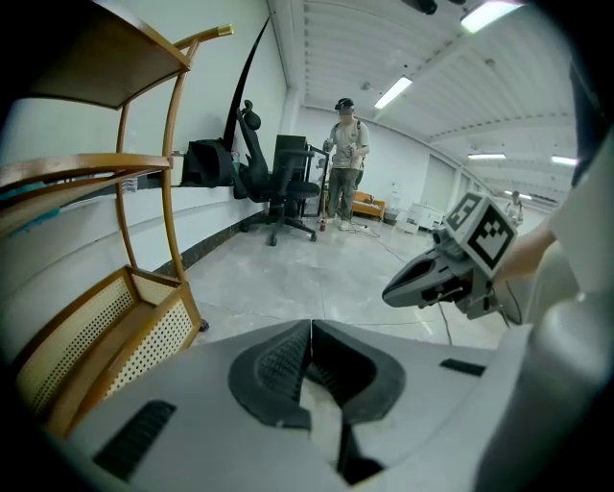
the spot at pixel (398, 169) ↔ the spot at pixel (252, 148) distance (feet): 13.8
farther from viewpoint the spot at pixel (361, 336) vs the spot at pixel (391, 229): spot at pixel (391, 229)
the spot at pixel (401, 176) depth (feet): 11.5
the spot at pixel (361, 336) to the spot at pixel (391, 229) dist (feet): 10.9
farther of the spot at pixel (398, 169) and the spot at pixel (236, 152): spot at pixel (398, 169)
the spot at pixel (383, 247) observed depth (feet): 4.8
distance between the spot at pixel (401, 176) and the spot at pixel (383, 247) (feet): 11.3
depth to the spot at pixel (252, 148) (feet): 2.8
